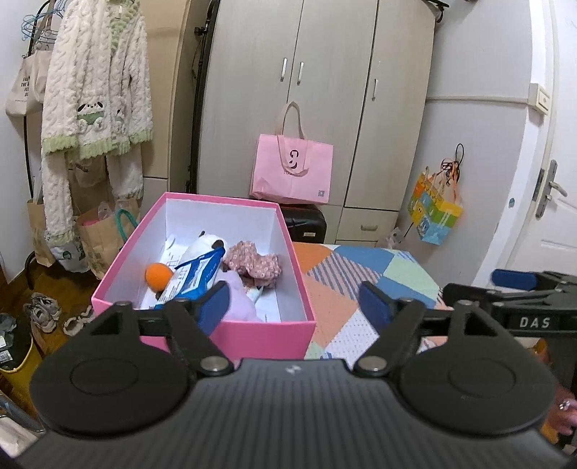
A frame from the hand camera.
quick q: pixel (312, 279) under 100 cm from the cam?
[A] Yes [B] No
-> A
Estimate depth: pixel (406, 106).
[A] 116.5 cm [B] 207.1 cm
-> A
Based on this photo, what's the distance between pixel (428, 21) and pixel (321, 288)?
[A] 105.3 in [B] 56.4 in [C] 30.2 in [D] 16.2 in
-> B
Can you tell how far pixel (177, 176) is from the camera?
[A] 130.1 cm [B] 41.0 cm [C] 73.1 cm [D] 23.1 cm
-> A
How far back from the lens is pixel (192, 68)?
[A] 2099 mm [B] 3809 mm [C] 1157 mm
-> C
